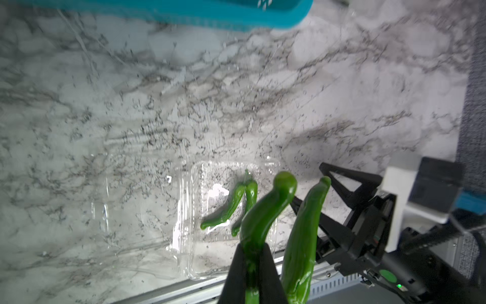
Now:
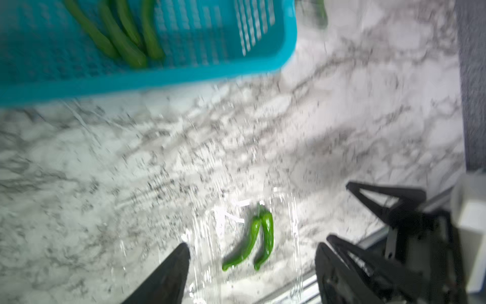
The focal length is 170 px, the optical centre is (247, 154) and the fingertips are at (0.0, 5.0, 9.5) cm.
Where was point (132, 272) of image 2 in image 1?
[112, 210]
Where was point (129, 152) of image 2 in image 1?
[127, 90]
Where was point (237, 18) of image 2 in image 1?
out of view
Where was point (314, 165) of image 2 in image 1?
[307, 148]
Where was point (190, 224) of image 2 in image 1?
[176, 177]
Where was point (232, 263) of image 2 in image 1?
[211, 223]
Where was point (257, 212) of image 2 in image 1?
[243, 180]
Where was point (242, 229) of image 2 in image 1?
[226, 194]
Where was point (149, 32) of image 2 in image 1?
out of view
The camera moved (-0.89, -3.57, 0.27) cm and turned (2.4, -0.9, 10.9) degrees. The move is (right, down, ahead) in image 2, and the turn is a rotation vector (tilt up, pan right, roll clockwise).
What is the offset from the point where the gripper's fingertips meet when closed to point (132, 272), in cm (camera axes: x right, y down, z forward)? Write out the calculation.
In image 1: (112, 210)
Lens distortion: small, but non-square pixels can throw off triangulation
Depth by eye ≈ 24.4 cm
Right of the camera ≈ -16.6 cm
Down from the camera ≈ 15.9 cm
From the fingertips = (right, down, depth) - fingertips = (-16.6, 15.9, 24.4) - (0.0, 5.0, 9.5) = (-16.6, 10.9, 14.9) cm
If I closed now, would that point be between the fingertips? no
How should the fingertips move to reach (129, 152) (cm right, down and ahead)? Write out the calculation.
In image 1: (127, 90)
Lens distortion: small, but non-square pixels can throw off triangulation
Depth by eye ≈ 22.5 cm
Right of the camera = (x - centre x) * depth / focal length = (129 - 247) * 22.5 / 170 = -15.6 cm
Down from the camera = (y - centre y) * depth / focal length = (152 - 154) * 22.5 / 170 = -0.3 cm
From the fingertips = (right, down, depth) - fingertips = (-15.6, -0.3, 22.5) - (0.0, 5.0, 9.5) = (-15.6, -5.3, 13.0) cm
If I closed now, would that point be between the fingertips? no
